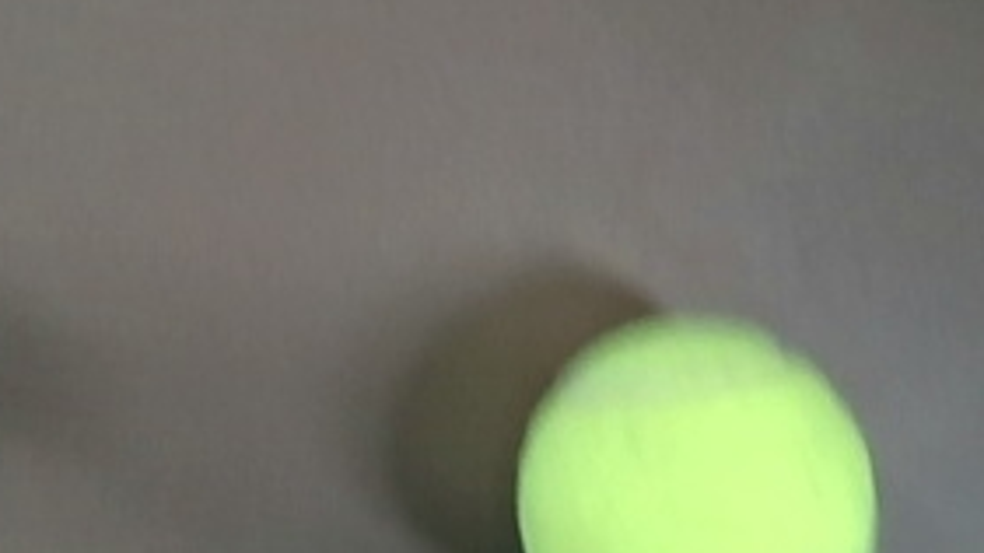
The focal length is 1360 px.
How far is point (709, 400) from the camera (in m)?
0.245
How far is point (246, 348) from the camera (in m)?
0.258
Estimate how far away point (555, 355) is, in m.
0.279
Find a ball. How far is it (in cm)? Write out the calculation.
Position in the image: (698, 509)
Opposite edges: (520, 505), (873, 505)
Span in pixels = 873 - 520 = 353 px
Physical span ≈ 6.6 cm
Depth = focal length · physical span / span in pixels = 1360 · 6.6 / 353 = 25.4 cm
